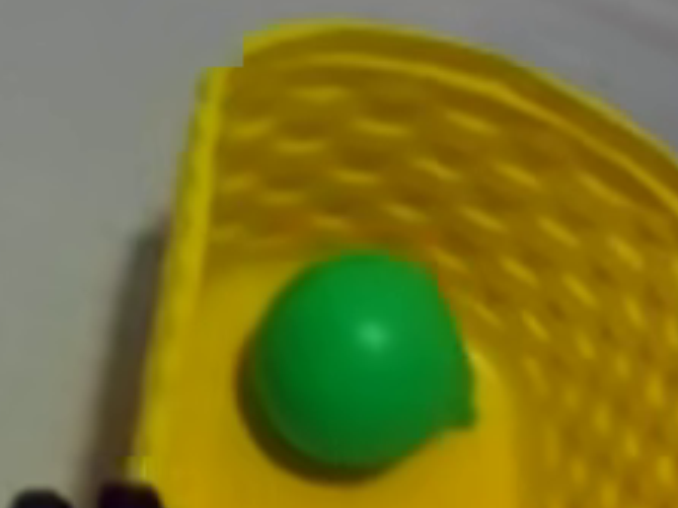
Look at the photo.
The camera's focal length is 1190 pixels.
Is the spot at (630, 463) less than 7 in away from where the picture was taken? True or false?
False.
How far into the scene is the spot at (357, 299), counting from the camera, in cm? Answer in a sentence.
From the lens, the spot at (357, 299) is about 32.4 cm away.
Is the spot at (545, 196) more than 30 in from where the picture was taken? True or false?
False.
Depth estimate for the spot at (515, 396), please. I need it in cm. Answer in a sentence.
The spot at (515, 396) has a depth from the camera of 40.6 cm.
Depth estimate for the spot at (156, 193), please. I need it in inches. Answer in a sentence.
The estimated depth of the spot at (156, 193) from the camera is 15.6 in.
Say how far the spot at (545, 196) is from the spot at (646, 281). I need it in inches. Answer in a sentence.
Taking depth into account, the spot at (545, 196) and the spot at (646, 281) are 1.7 in apart.
